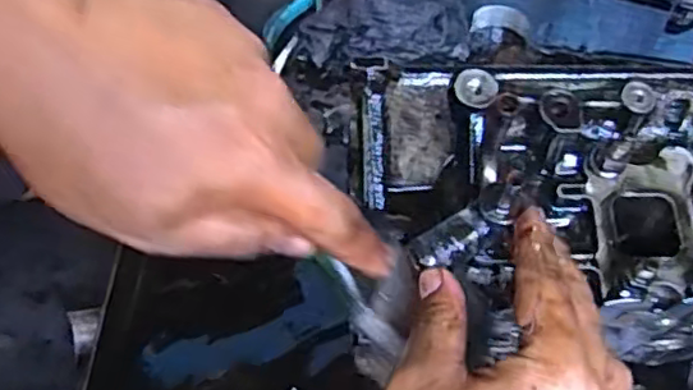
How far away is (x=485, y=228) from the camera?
0.319m

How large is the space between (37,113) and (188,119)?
0.044m

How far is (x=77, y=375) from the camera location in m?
0.562

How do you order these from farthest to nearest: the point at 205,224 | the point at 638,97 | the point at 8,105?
1. the point at 638,97
2. the point at 205,224
3. the point at 8,105

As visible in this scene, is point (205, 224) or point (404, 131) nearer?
point (205, 224)

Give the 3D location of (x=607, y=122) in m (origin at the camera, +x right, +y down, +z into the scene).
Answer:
(0.132, -0.037, 0.370)

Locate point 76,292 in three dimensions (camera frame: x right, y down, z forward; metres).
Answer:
(-0.211, 0.077, 0.607)

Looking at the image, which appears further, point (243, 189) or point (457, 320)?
point (457, 320)

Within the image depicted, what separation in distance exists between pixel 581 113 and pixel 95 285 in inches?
16.35

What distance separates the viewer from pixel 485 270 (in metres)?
0.350

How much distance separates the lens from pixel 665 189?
1.179 ft

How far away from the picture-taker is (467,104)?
1.162 ft

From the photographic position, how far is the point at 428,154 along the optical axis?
378 millimetres

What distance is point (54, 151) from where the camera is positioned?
240 millimetres

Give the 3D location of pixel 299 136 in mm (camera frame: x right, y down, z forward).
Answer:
(-17, -21, 278)

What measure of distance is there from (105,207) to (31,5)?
0.065 metres

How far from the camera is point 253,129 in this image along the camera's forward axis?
0.831 ft

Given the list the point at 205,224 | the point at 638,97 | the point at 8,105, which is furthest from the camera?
the point at 638,97

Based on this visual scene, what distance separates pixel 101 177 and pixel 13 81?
3.7 centimetres

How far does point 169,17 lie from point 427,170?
162mm

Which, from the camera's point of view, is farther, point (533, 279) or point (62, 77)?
point (533, 279)

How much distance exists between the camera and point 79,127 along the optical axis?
23.8 centimetres
